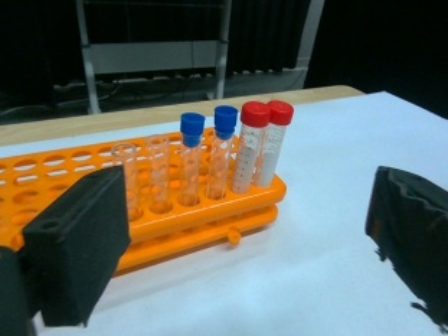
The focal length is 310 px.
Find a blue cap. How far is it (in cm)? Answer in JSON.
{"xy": [226, 113], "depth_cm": 21.1}
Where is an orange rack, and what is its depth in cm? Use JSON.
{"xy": [12, 185], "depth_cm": 24.1}
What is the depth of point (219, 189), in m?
0.249
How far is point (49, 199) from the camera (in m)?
0.233
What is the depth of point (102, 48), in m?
1.586
